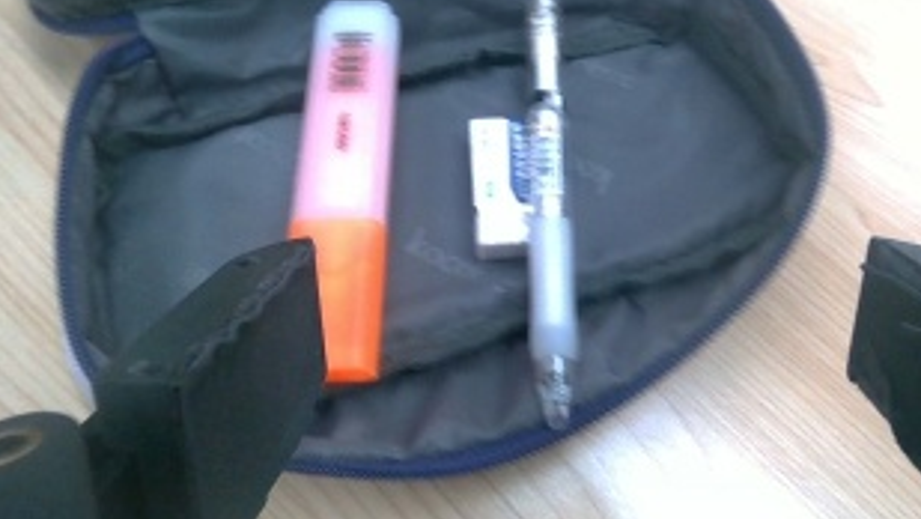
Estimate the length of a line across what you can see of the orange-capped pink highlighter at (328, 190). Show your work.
Physical size ≈ 2.4 cm
Edge pixels: (295, 189), (388, 194)
Apparent size = √((388 - 295)² + (194 - 189)²) = 93 px
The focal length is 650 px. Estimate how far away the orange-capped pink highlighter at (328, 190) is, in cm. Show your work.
Depth = focal length · physical size / apparent size = 650 · 2.4 / 93 = 16.8 cm
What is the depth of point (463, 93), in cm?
21.4
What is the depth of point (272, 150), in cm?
19.4
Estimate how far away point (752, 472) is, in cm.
17.3
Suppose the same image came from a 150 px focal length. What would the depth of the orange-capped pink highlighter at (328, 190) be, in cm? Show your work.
Depth = focal length · physical size / apparent size = 150 · 2.4 / 93 = 3.9 cm
